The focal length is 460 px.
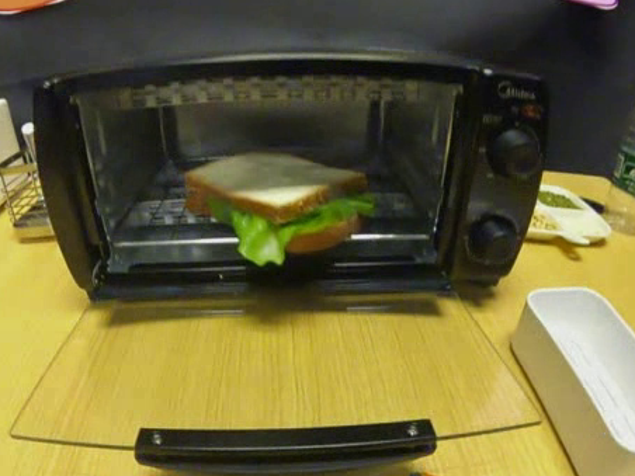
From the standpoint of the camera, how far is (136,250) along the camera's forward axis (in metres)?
0.310

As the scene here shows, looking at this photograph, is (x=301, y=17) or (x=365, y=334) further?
(x=301, y=17)

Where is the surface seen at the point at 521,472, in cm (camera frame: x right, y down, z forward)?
(10.7, 13.1, 18.1)

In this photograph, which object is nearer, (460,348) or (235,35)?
(460,348)

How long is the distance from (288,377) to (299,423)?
0.039 metres

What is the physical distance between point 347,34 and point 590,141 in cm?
47.8

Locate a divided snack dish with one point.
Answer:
(568,214)

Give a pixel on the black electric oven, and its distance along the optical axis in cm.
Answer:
(292, 166), 32.7 cm

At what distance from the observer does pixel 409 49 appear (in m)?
0.609

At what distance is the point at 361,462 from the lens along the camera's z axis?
0.549 ft

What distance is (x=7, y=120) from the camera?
1.569 ft

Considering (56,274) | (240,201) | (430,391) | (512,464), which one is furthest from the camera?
(56,274)

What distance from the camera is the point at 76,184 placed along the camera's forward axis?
0.259 metres

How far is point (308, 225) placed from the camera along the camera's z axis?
28.0 cm

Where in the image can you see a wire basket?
[21,191]

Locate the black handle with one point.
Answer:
(284, 441)

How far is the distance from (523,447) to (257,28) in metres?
0.634

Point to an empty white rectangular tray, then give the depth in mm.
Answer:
(600, 386), 220 mm

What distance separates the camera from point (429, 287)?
30.2cm

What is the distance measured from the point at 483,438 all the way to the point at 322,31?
1.989ft

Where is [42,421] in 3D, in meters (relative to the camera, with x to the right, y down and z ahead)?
(-0.160, 0.115, 0.203)

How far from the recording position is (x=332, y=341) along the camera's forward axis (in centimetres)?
28.1
